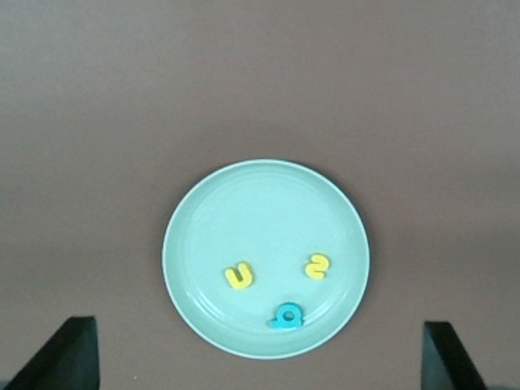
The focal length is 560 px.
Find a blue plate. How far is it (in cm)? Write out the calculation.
Position in the image: (264, 261)
Edges: (194, 187), (337, 331)
Span in pixels = sqrt((337 - 194)^2 + (331 - 187)^2) = 203 px
Physical span ≈ 19.6 cm
Depth = focal length * physical span / span in pixels = 560 * 19.6 / 203 = 54.1 cm
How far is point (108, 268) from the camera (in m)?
0.555
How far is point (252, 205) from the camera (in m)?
0.542
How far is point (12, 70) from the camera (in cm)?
53.4
